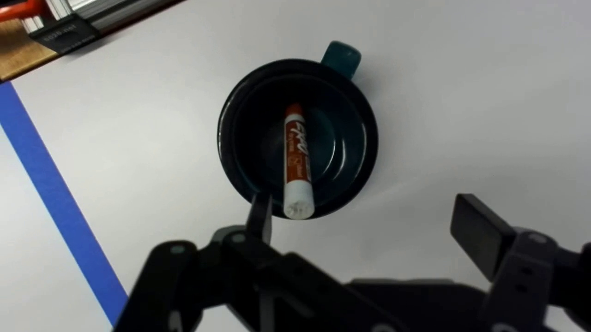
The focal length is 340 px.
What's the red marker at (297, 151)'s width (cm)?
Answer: Around 1.5 centimeters.
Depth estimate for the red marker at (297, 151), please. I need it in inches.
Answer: Around 8.2 inches.
